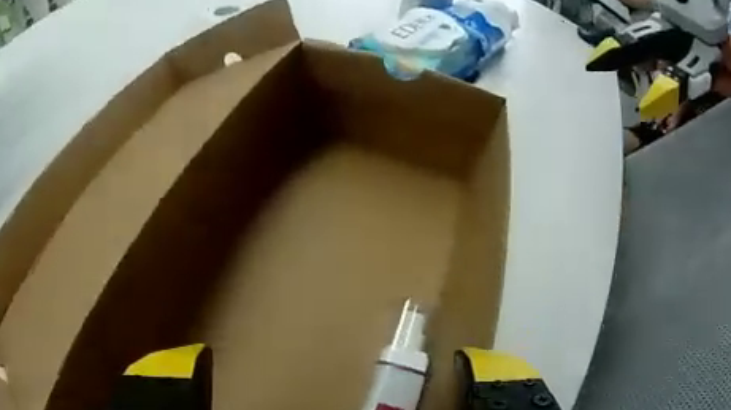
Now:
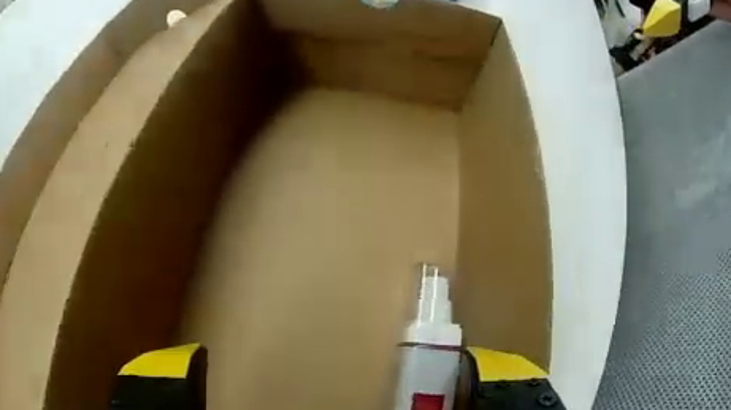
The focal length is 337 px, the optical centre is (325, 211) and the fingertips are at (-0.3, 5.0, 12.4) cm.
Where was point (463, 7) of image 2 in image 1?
[474, 86]
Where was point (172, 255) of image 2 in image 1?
[201, 264]
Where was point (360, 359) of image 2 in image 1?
[341, 371]
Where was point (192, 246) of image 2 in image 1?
[218, 260]
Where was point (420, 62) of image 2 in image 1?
[435, 131]
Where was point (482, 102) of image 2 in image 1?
[480, 174]
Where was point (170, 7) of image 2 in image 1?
[228, 49]
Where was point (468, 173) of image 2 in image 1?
[459, 235]
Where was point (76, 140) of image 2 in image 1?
[129, 146]
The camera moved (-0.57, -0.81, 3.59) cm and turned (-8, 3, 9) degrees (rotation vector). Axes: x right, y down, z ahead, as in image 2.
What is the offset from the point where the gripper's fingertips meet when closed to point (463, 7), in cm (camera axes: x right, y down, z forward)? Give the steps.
Match in image 1: (474, 86)
Lens distortion: too large to triangulate
Depth ≈ 15.1 cm
Right of the camera ≈ 7.7 cm
Down from the camera ≈ -11.4 cm
From the fingertips = (right, down, depth) - fingertips = (7.7, -11.4, 15.1) - (-0.3, 5.0, 12.4) = (8.0, -16.4, 2.7) cm
Would the fingertips close on that exact spot? no
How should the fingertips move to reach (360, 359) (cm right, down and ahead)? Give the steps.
Match in image 1: (341, 371)
Lens distortion: too large to triangulate
Depth ≈ 15.7 cm
Right of the camera ≈ 1.8 cm
Down from the camera ≈ 7.4 cm
From the fingertips = (right, down, depth) - fingertips = (1.8, 7.4, 15.7) - (-0.3, 5.0, 12.4) = (2.1, 2.4, 3.3) cm
Would the fingertips close on that exact spot? no
